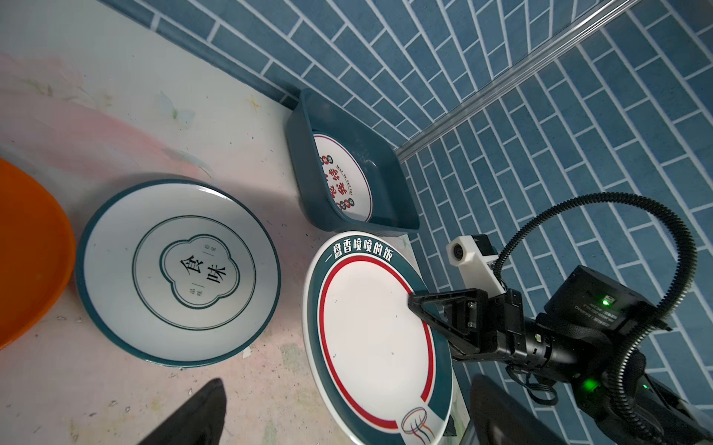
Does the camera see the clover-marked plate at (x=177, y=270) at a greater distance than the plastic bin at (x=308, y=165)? No.
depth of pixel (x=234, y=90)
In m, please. It's roughly 0.402 m from the lens.
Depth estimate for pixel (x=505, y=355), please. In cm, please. Somewhere near 22.9 cm.
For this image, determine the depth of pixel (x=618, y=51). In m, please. About 0.532 m.
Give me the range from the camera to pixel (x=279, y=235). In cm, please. That's 36.9 cm.
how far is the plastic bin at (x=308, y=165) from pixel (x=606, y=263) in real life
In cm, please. They're about 64.8 cm apart.
